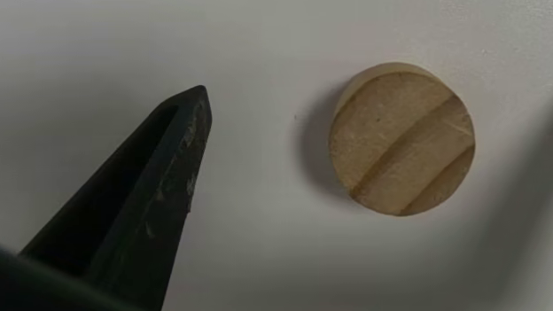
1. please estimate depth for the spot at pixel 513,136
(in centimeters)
13.7 cm
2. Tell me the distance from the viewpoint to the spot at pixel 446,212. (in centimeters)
14.4 cm
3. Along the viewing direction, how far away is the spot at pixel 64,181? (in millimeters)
157 mm
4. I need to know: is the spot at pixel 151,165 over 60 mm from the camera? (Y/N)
Y
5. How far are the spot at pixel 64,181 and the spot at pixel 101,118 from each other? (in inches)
0.8 in
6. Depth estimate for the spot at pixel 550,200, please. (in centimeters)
14.0 cm
